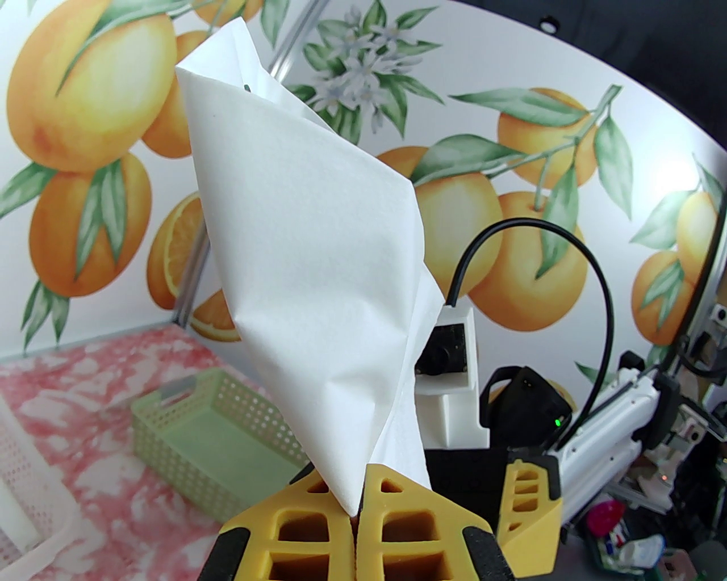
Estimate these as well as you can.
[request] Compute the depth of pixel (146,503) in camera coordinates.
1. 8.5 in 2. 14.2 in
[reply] 2.
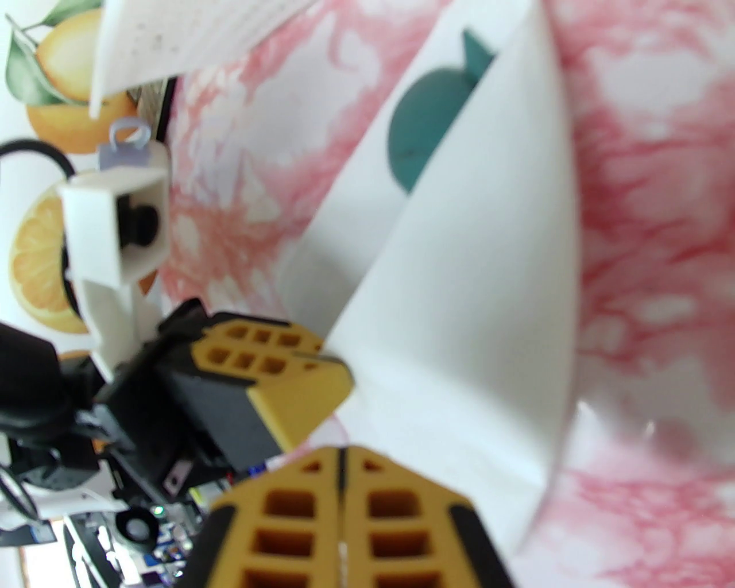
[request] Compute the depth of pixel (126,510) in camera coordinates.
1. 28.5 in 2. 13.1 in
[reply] 1.
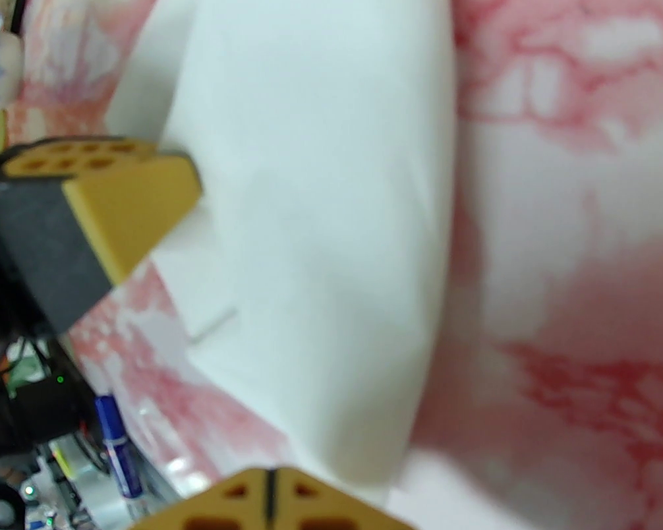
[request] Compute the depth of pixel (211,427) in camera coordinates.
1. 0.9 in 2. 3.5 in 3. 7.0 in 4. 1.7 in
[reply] 3.
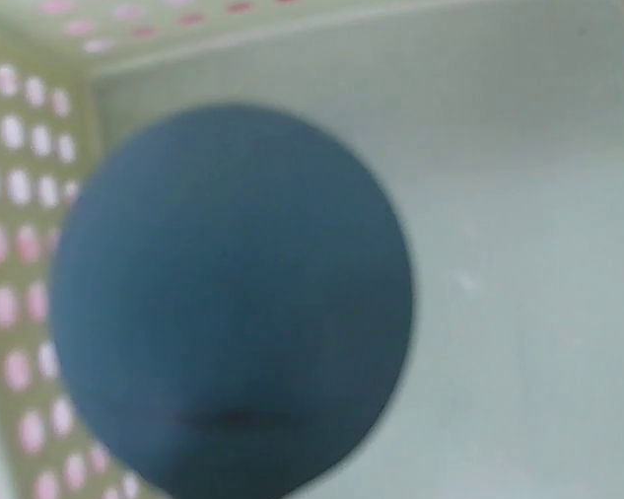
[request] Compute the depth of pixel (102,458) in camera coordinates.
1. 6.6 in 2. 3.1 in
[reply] 1.
